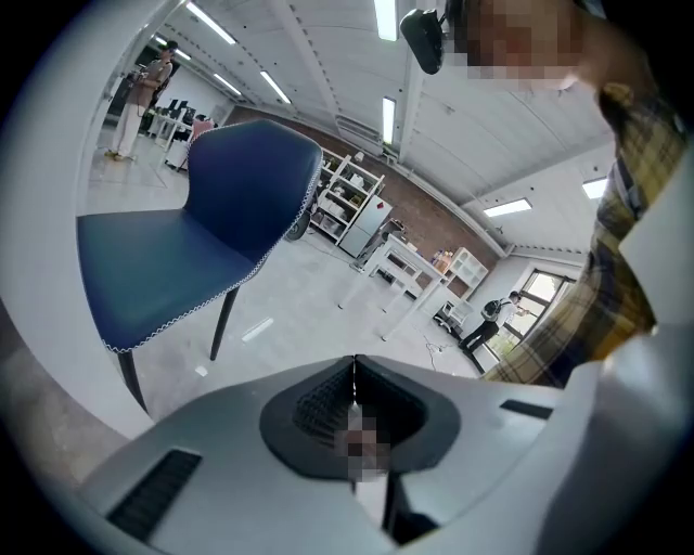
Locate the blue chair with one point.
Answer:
(185, 245)

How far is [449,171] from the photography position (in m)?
2.898

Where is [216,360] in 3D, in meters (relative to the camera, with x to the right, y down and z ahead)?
(-0.518, 0.327, 0.493)

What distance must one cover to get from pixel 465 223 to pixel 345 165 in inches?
137.00

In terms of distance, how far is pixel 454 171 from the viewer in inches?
108.67

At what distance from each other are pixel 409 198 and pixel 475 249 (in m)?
2.303

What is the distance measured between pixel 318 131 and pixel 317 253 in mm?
4022

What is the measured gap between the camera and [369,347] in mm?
1219

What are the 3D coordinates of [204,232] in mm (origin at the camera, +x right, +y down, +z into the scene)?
(-426, -130, 380)

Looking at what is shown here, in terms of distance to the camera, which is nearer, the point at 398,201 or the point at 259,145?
the point at 259,145

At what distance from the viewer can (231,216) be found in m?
0.386

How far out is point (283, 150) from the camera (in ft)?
1.239

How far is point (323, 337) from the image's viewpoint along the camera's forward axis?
3.334ft

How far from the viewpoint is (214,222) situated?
39.0 centimetres

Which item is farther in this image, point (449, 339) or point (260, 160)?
point (449, 339)

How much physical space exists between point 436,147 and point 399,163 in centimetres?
128.6

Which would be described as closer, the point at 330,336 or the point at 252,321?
the point at 252,321

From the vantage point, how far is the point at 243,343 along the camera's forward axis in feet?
2.088
